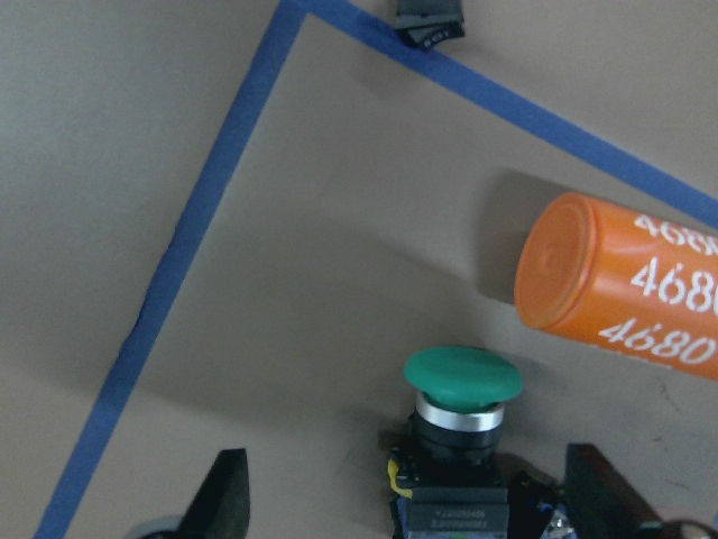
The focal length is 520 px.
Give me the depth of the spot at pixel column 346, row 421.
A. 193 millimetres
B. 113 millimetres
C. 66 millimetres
A

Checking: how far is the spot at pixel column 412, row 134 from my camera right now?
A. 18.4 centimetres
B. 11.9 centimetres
A

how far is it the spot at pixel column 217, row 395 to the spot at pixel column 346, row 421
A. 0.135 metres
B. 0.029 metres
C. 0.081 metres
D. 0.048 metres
D

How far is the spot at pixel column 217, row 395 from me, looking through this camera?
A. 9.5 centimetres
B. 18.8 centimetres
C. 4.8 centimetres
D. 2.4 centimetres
B

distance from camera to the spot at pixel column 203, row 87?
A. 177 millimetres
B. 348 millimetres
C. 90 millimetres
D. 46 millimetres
A

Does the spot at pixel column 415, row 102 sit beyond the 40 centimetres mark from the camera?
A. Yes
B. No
B

